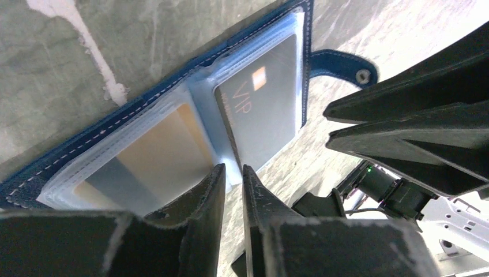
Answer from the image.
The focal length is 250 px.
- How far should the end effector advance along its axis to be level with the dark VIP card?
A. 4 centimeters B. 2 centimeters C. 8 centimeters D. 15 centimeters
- B. 2 centimeters
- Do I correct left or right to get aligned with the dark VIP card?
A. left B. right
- B. right
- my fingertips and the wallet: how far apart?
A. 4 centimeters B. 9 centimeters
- A. 4 centimeters
